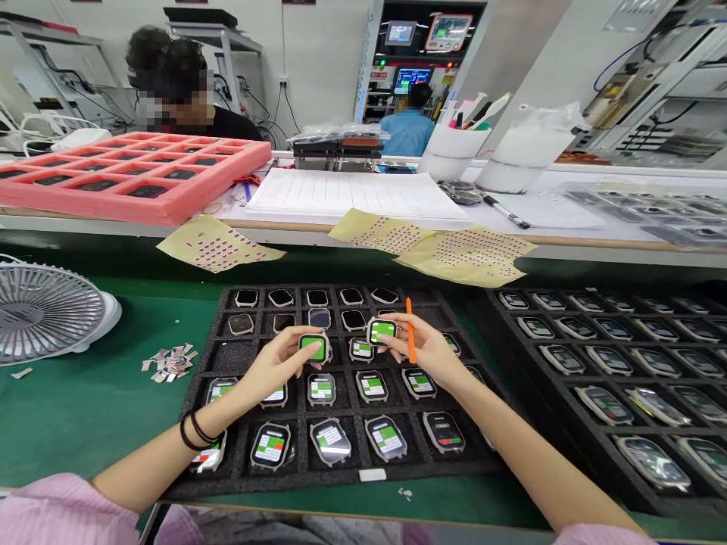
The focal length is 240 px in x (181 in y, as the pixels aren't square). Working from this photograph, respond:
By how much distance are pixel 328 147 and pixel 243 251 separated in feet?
0.97

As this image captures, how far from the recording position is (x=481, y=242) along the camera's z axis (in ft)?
1.18

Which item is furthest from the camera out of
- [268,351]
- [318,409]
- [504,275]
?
[504,275]

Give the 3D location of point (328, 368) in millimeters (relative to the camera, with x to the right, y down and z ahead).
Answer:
(-53, 190, 356)

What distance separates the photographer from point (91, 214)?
0.775 feet

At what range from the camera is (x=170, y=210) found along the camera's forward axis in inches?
9.27

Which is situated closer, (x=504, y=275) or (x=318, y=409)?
(x=318, y=409)

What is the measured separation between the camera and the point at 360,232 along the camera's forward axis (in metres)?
0.32

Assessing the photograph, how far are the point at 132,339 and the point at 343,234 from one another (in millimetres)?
433

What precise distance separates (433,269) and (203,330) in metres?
0.42

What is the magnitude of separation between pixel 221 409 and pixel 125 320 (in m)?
0.34

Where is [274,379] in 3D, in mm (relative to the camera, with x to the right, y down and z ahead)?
(-97, 156, 249)

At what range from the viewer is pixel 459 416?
342 millimetres

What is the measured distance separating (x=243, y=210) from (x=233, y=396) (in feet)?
0.95

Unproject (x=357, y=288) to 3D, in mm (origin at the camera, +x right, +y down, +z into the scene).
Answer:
(-15, 42, 508)

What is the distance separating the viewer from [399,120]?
1.94m

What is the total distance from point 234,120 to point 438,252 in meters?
1.06

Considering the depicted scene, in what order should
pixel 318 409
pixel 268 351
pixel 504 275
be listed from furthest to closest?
1. pixel 504 275
2. pixel 318 409
3. pixel 268 351

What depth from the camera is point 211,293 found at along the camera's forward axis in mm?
464

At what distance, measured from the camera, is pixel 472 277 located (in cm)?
42.1

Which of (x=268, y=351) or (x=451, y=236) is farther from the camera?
(x=451, y=236)

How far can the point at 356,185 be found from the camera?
413 millimetres

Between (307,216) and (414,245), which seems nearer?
(307,216)
